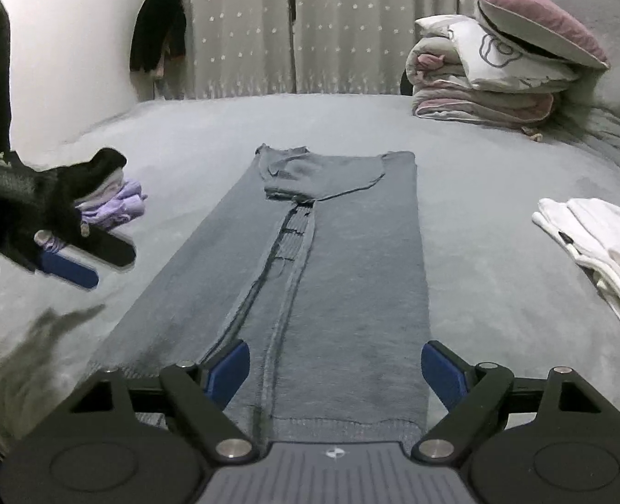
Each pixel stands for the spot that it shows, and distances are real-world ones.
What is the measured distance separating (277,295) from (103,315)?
158mm

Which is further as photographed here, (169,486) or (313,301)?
(313,301)

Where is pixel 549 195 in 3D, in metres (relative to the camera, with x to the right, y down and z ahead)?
(0.371, -0.093, 0.440)

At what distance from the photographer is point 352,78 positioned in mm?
2374

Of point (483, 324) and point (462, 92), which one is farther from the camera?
point (462, 92)

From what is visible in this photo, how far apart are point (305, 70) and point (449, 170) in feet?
7.425

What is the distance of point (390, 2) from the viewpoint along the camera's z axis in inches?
79.09

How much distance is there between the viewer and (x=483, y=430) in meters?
0.059

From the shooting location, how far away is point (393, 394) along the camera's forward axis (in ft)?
0.579

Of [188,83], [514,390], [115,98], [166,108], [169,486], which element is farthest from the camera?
[188,83]

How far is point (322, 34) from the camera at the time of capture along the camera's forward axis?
2.232m

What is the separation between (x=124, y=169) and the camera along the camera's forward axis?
65.8 centimetres

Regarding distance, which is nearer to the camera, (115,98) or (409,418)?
(409,418)

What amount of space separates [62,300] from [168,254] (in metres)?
0.128

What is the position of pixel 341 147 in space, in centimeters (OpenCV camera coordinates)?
(6.1, -20.8, 66.7)

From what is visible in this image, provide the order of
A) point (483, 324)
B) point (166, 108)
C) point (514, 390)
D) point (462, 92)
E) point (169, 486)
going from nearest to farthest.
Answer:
point (169, 486) < point (514, 390) < point (483, 324) < point (462, 92) < point (166, 108)

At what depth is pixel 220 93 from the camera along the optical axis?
2.563 m

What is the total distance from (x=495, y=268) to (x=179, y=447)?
0.311 meters

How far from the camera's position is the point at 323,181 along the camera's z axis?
44.9 centimetres

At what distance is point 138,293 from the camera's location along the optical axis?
0.286 meters

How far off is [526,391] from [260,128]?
2.943ft

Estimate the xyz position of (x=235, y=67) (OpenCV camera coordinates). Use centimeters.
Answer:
(-61.4, -147.6, 244.0)

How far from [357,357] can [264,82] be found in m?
2.709
